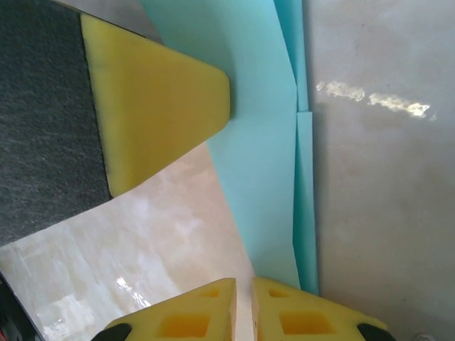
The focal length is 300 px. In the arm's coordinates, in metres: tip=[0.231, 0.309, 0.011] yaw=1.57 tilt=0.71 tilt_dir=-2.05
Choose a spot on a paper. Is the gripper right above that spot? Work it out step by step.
Paper: pixel (231, 31)
Going straight down, the gripper lands at: (251, 288)
Error right in the image ≈ -0.003 m
Error up in the image ≈ 0.077 m
Image right, in the arm's axes = (cos(yaw), sin(yaw)) = (cos(1.57), sin(1.57)) = (0.001, 1.000)
Image up, in the arm's axes = (-sin(yaw), cos(yaw)) = (-1.000, 0.001)
Move = error right × image right + error up × image up = -0.003 × (0.001, 1.000) + 0.077 × (-1.000, 0.001) = (-0.077, -0.003) m
New position = tip + move = (0.231, 0.309) + (-0.077, -0.003) = (0.154, 0.306) m
Distance to move = √((-0.077)² + (-0.003)²) = 0.077 m
Lined up (within 0.02 m)? 0.077 ≥ 0.02, so no
